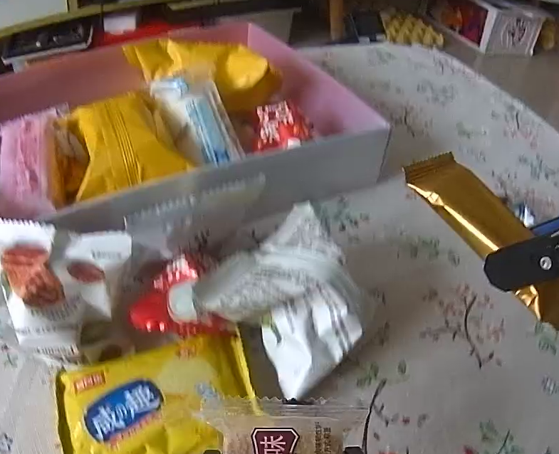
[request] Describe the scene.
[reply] Several wrapped snacks lie on a table covered with a floral cloth, and more sit in an open box with a pink inside. A gold packet is on the right, next to a dark gripper part. Some household clutter is visible in the background.
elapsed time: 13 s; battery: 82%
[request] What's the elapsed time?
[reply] The elapsed time is 13 s.
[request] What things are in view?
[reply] There are yellow, white, red, pink and gold snack packets, an open box, a floral tablecloth and part of a gripper.
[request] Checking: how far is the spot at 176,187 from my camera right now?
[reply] 271 mm
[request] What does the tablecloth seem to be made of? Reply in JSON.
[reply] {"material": "fabric or plastic-coated cloth"}
